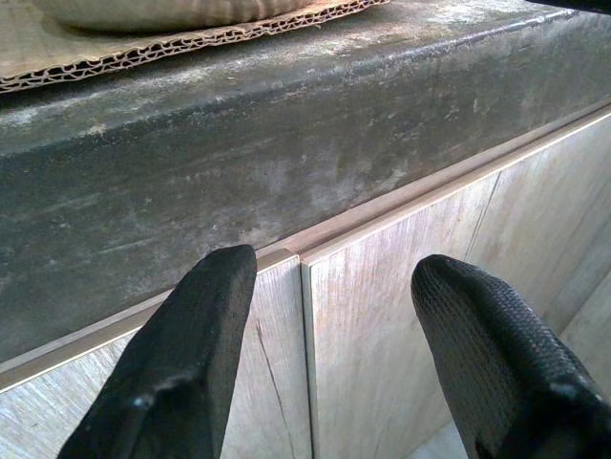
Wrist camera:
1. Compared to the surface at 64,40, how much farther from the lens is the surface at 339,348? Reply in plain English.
My estimate is 12.6 cm.
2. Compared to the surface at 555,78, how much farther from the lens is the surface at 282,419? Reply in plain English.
My estimate is 7.7 cm.
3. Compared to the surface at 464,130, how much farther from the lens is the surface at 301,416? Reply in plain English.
My estimate is 11.6 cm.
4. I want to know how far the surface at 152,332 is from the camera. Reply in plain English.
I'd estimate 6.6 cm.
